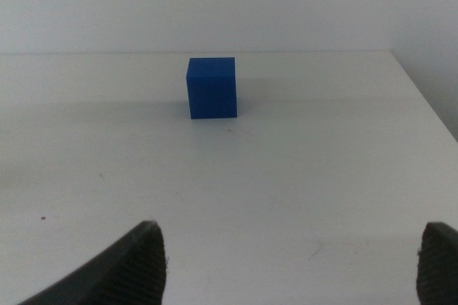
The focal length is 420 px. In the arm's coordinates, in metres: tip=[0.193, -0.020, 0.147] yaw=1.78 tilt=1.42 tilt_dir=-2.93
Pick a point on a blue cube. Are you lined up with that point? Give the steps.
Blue cube: pixel (210, 73)
Spot straight below the gripper: below the picture
Gap right in the picture ≈ -0.073 m
Gap up in the picture ≈ 0.337 m
Picture right, in the arm's axes = (cos(yaw), sin(yaw)) = (cos(1.78), sin(1.78)) = (-0.208, 0.978)
Picture up, in the arm's axes = (-sin(yaw), cos(yaw)) = (-0.978, -0.208)
Move = gap right × picture right + gap up × picture up = -0.073 × (-0.208, 0.978) + 0.337 × (-0.978, -0.208) = (-0.314, -0.141) m
New position = tip + move = (0.193, -0.020) + (-0.314, -0.141) = (-0.121, -0.161) m
Length of the move = √((-0.314)² + (-0.141)²) = 0.344 m
Lined up (within 0.02 m)? 0.344 ≥ 0.02, so no
